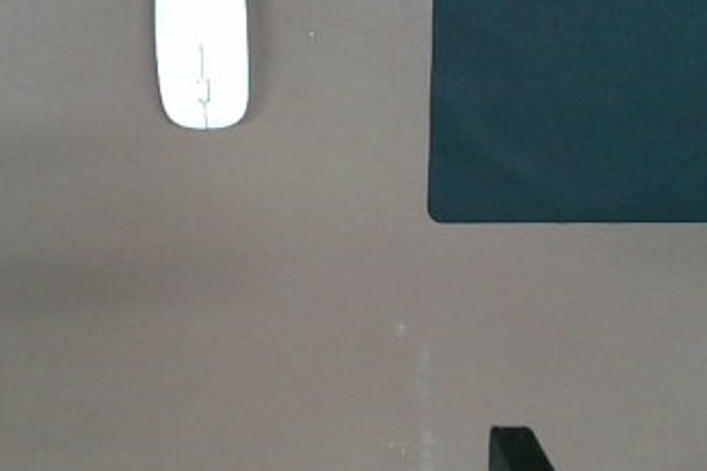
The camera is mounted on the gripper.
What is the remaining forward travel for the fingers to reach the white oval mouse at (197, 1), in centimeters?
38.3cm.

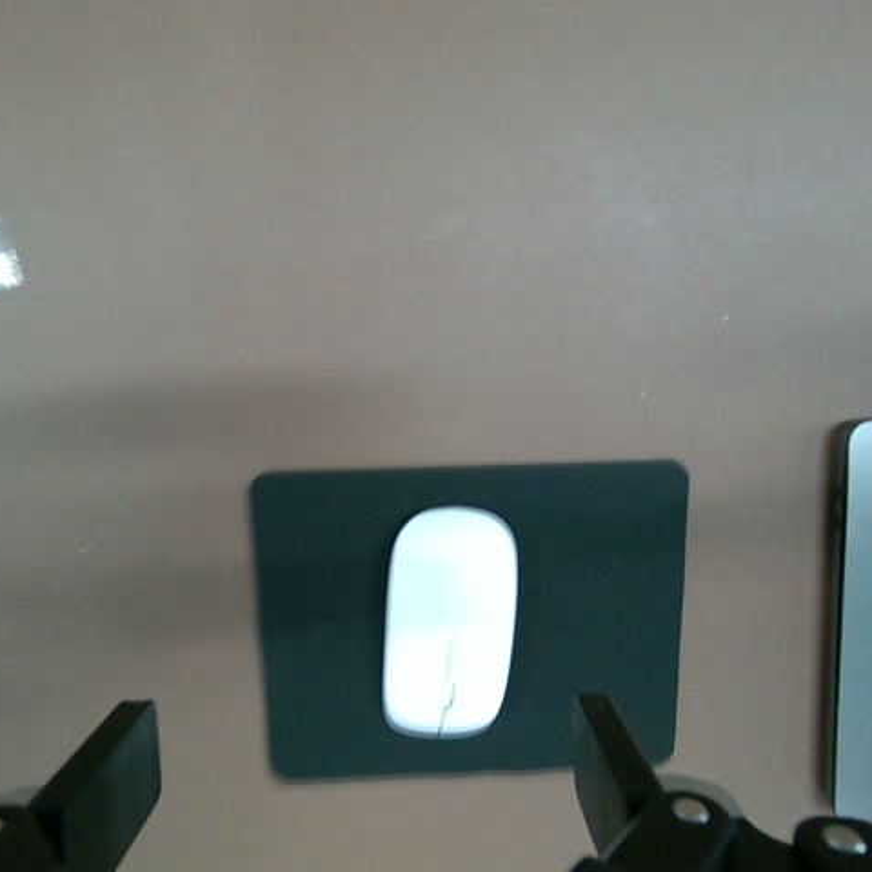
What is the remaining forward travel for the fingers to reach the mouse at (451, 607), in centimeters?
15.7cm.

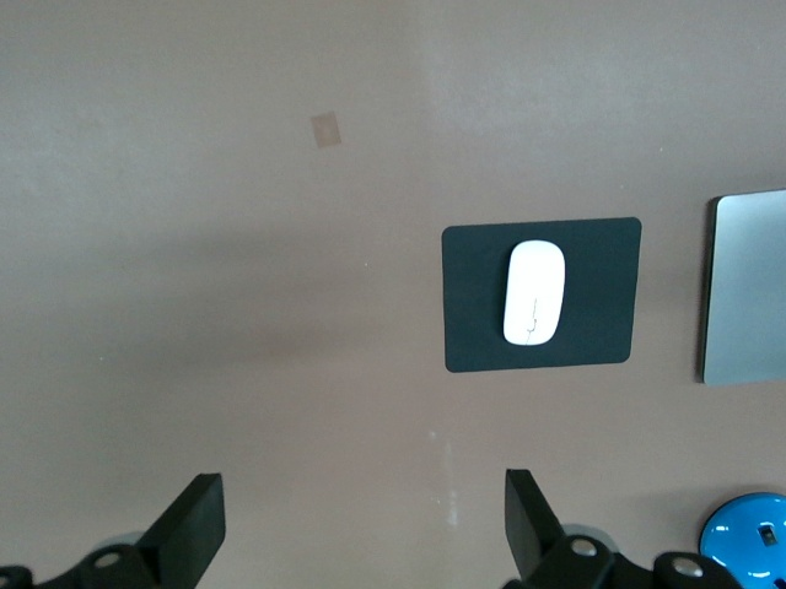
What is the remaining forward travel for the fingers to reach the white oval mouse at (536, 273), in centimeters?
32.6cm.

